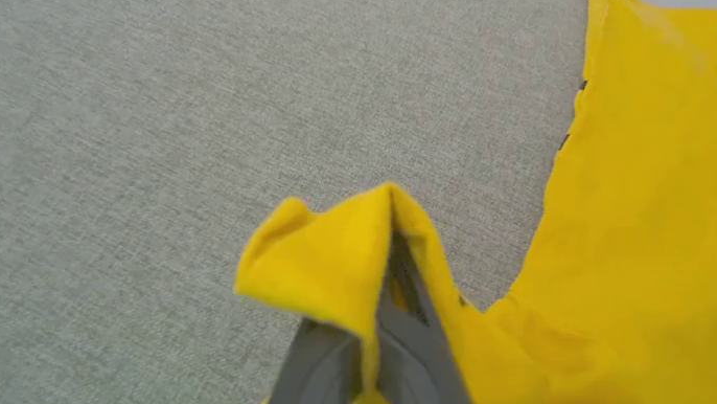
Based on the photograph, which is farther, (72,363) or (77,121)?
(77,121)

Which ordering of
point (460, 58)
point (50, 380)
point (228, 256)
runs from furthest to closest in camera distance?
point (460, 58), point (228, 256), point (50, 380)

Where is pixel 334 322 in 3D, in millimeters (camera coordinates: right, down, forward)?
(-3, 18, 74)

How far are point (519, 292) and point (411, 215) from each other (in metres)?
0.08

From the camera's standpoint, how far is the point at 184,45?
0.657ft

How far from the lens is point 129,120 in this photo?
174 millimetres

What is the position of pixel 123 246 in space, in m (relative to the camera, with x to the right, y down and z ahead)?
(-0.067, 0.013, 0.148)

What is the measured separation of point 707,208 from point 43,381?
227 mm

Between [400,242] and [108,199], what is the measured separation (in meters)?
0.10

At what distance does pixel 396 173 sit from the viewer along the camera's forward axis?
17.8cm

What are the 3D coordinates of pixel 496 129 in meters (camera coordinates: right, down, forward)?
(0.055, -0.029, 0.201)

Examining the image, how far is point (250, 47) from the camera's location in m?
0.21

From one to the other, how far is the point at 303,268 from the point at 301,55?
0.15m

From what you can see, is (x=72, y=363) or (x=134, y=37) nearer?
(x=72, y=363)

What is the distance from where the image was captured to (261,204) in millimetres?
162

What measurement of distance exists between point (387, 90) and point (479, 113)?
0.127 ft

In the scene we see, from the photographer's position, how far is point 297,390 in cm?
6.7

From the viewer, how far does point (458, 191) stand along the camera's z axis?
0.18 metres

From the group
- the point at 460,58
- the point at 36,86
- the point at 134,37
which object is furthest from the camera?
the point at 460,58

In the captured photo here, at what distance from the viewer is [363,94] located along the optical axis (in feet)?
0.66

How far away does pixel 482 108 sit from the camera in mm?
208

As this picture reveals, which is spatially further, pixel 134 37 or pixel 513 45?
pixel 513 45
